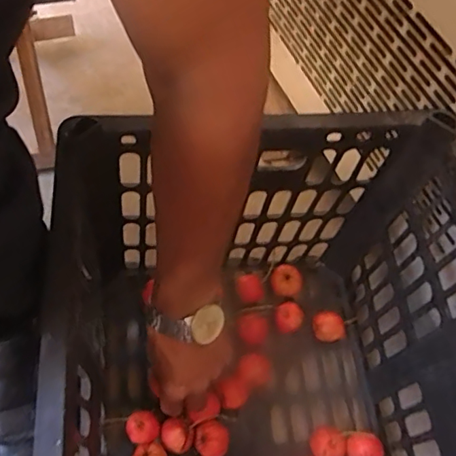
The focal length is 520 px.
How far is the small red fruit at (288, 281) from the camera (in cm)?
59.9
